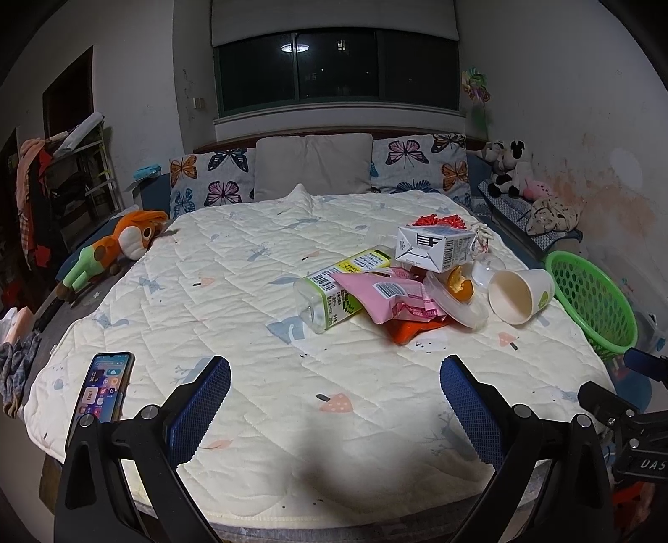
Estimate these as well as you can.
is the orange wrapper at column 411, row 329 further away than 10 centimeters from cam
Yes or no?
yes

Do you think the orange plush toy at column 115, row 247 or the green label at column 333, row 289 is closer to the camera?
the green label

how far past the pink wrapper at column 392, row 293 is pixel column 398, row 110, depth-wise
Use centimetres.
148.3 centimeters

